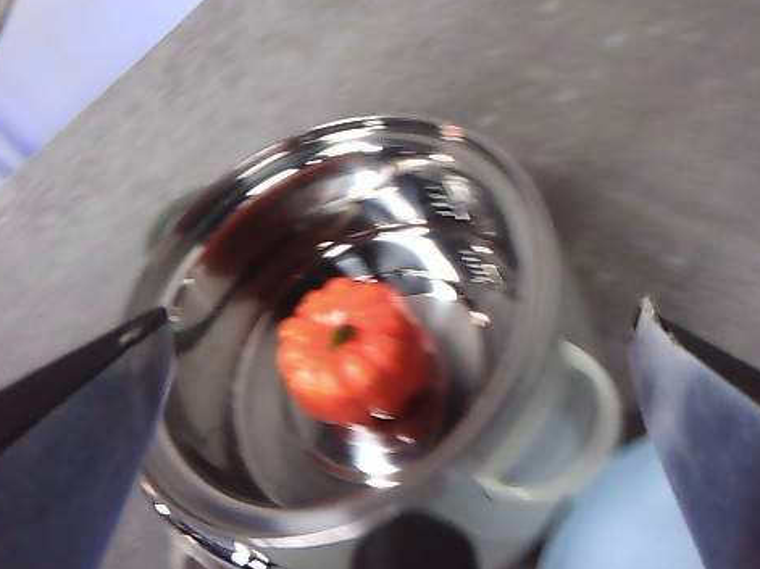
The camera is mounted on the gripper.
hand move to the blue plate at (592,535)	Right by 9.7 cm; down by 22.8 cm; forward by 16.6 cm
horizontal and vertical TCP correction for the orange pumpkin at (346,352)	Left by 2.9 cm; down by 14.1 cm
the steamer at (520,269) L/R of the jaws	Right
fingertip advance needed to reach the steamer at (520,269)	20.0 cm
remaining fingertip advance to the orange pumpkin at (346,352)	20.0 cm
